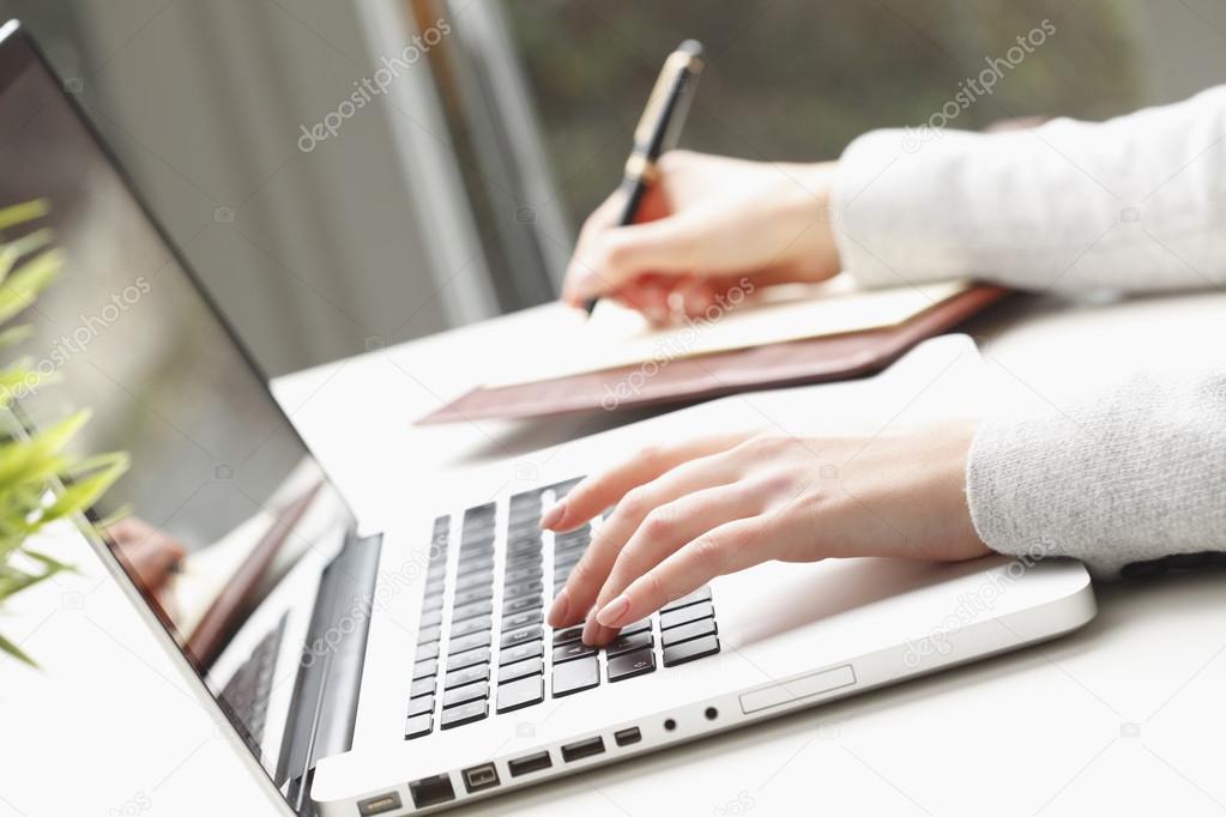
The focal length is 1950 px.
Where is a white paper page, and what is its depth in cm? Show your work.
Location: (722, 327)
Edge pixels: (489, 382), (967, 286)
Size in pixels = sqrt((967 - 489)^2 + (382 - 286)^2) = 488 px
True size ≈ 20.1 cm
Distance from the camera = focal length * true size / size in pixels = 1950 * 20.1 / 488 = 80.3 cm
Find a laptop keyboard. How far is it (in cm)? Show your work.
Location: (513, 621)
Edge pixels: (422, 621), (713, 621)
Size in pixels = 713 - 422 = 291 px
True size ≈ 8.9 cm
Distance from the camera = focal length * true size / size in pixels = 1950 * 8.9 / 291 = 59.6 cm
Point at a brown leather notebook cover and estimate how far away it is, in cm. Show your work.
Location: (722, 369)
Edge pixels: (422, 423), (1006, 290)
Size in pixels = sqrt((1006 - 422)^2 + (423 - 290)^2) = 599 px
True size ≈ 22.8 cm
Distance from the camera = focal length * true size / size in pixels = 1950 * 22.8 / 599 = 74.2 cm
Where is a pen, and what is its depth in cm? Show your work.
Location: (657, 127)
Edge pixels: (586, 309), (692, 40)
Size in pixels = sqrt((692 - 586)^2 + (309 - 40)^2) = 289 px
True size ≈ 13.2 cm
Distance from the camera = focal length * true size / size in pixels = 1950 * 13.2 / 289 = 89.1 cm
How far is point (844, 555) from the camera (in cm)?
57.9
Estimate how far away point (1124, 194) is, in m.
0.720
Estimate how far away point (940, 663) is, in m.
0.544
